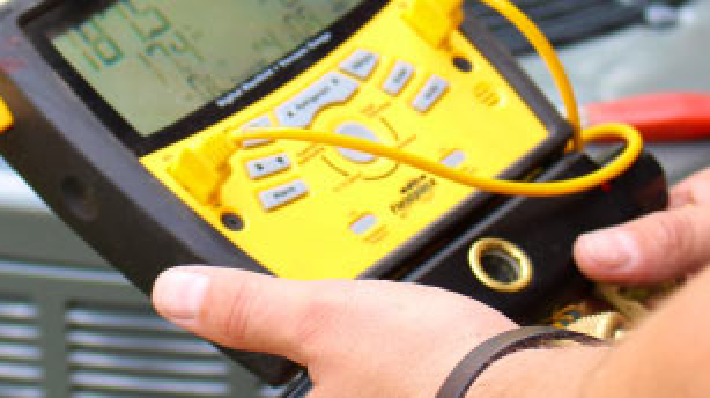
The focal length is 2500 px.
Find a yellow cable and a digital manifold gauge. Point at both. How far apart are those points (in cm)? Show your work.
Yellow cable: pixel (558, 72), depth ≈ 73.0 cm
Digital manifold gauge: pixel (283, 105), depth ≈ 72.8 cm
Gap in the image plane ≈ 8.1 cm
Depth gap = 73.0 − 72.8 = 0.2 cm
Straight-line distance = √(gap in the image plane² + depth gap²) = √(8.1² + 0.2²) = 8.1 cm
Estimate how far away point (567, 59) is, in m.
0.836
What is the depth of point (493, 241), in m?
0.719
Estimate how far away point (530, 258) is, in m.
0.721
